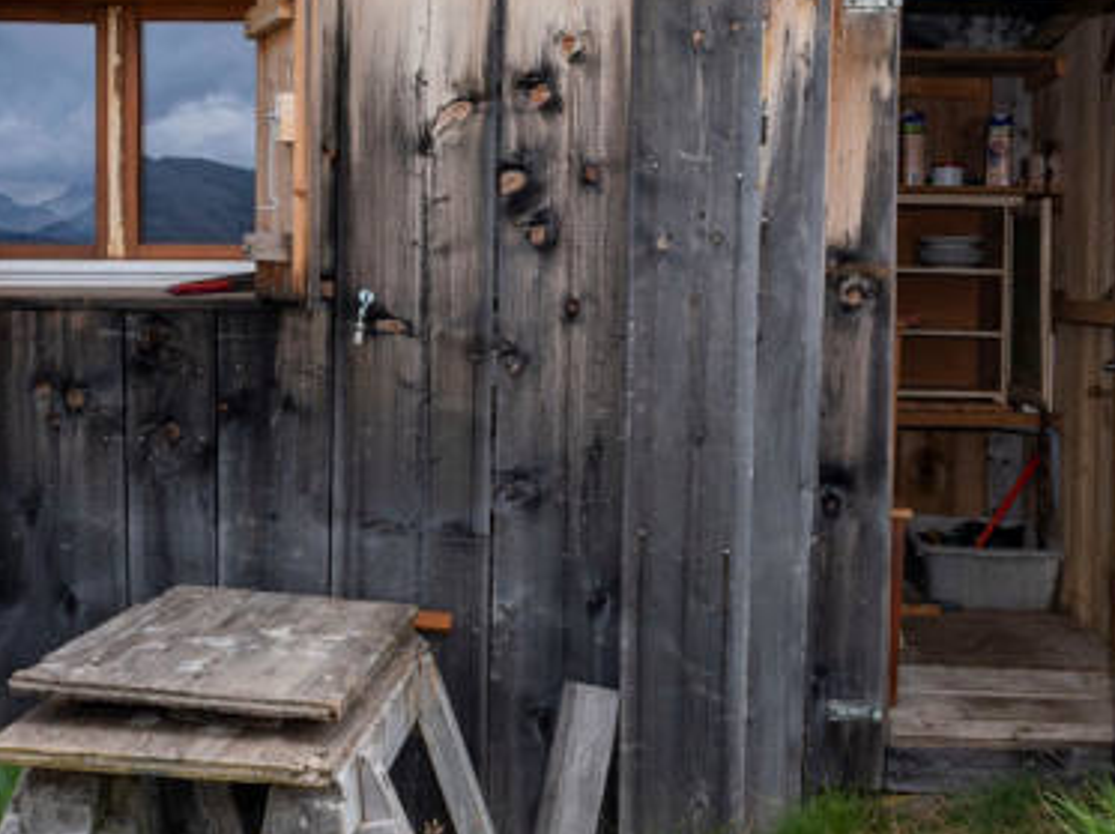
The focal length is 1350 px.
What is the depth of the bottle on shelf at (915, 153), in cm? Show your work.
Endpoints: (912, 110), (915, 187)
Real span ≈ 37.2 cm
Span in pixels = sqrt((915 - 912)^2 + (187 - 110)^2) = 77 px
Distance = focal length * real span / span in pixels = 1350 * 37.2 / 77 = 652.2 cm
